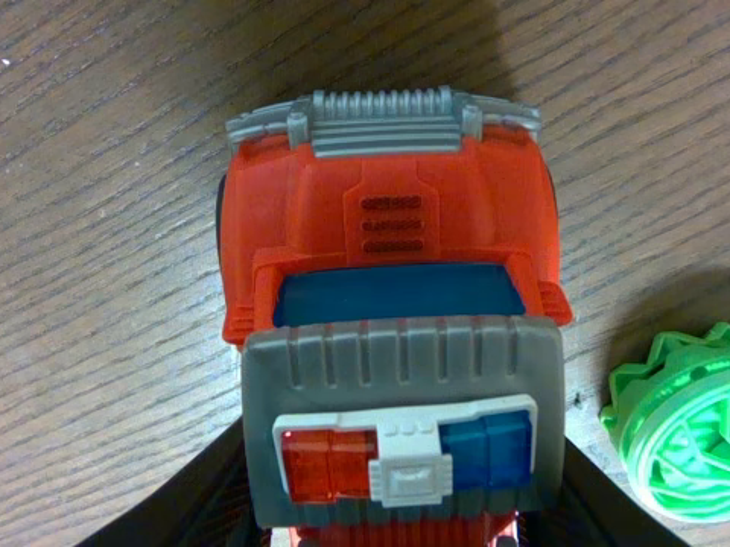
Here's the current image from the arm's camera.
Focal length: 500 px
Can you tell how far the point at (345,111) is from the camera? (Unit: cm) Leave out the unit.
8.0
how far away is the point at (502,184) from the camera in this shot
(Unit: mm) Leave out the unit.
76
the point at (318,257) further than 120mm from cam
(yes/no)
No.
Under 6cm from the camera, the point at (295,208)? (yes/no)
No.
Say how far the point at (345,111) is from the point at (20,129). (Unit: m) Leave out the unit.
0.077
